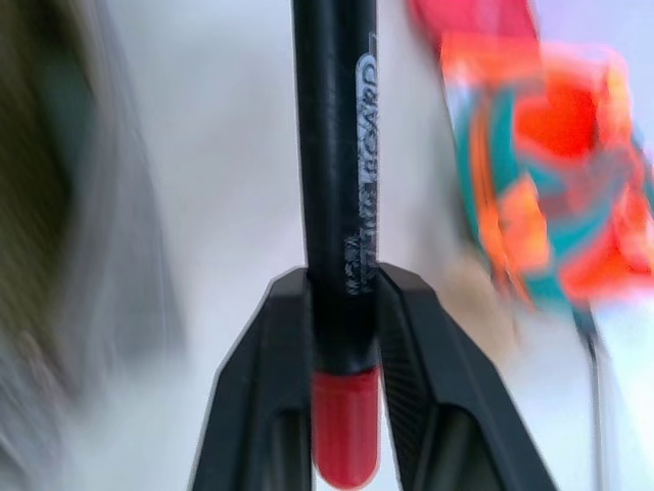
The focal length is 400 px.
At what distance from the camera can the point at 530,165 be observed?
29.1 centimetres

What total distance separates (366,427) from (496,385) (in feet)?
0.161

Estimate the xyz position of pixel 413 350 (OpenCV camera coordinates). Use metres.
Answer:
(0.015, 0.017, 0.065)

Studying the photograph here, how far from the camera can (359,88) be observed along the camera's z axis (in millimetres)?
79

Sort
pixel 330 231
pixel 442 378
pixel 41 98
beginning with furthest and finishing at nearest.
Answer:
1. pixel 41 98
2. pixel 330 231
3. pixel 442 378

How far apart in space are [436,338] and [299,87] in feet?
0.180

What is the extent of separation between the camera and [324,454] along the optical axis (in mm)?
103

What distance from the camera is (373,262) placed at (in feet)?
0.295

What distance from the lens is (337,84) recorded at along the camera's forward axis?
0.078 m

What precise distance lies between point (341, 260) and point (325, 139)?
0.025m

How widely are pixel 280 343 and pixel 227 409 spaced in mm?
13

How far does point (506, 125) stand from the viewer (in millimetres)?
298

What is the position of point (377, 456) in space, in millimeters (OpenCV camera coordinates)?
(16, 58, 111)

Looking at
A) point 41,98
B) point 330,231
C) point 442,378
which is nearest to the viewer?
point 442,378

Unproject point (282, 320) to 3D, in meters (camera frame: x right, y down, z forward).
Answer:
(-0.007, 0.013, 0.072)

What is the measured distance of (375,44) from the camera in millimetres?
81

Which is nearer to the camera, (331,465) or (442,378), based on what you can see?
(442,378)

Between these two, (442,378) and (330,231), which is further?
(330,231)

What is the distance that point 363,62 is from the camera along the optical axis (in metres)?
0.079

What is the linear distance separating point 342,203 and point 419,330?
0.030m

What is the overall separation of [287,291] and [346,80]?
43 mm

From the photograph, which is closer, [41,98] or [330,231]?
[330,231]

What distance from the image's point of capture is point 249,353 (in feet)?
0.219
